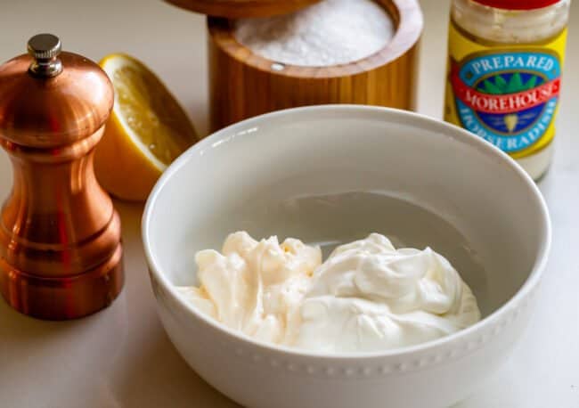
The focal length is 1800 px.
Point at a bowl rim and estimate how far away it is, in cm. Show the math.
Location: (391, 118)
Edges: (142, 222), (551, 232)
Size in the image = sqrt((551 - 142)**2 + (232 - 222)**2) = 409 px
Real size ~ 15.8 cm
Distance from the camera = focal length * real size / size in the image = 1800 * 15.8 / 409 = 69.5 cm
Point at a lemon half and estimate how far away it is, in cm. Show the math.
Location: (139, 130)
Edges: (135, 199), (142, 64)
Size in the image = sqrt((142 - 135)**2 + (199 - 64)**2) = 135 px
Real size ~ 5.7 cm
Distance from the camera = focal length * real size / size in the image = 1800 * 5.7 / 135 = 76.0 cm
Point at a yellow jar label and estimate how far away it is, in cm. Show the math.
Location: (505, 90)
Edges: (450, 49), (553, 126)
Size in the image = sqrt((553 - 450)**2 + (126 - 49)**2) = 129 px
Real size ~ 5.3 cm
Distance from the camera = focal length * real size / size in the image = 1800 * 5.3 / 129 = 74.0 cm
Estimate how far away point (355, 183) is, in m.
0.738
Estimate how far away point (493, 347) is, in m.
0.634
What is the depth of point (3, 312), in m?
0.710
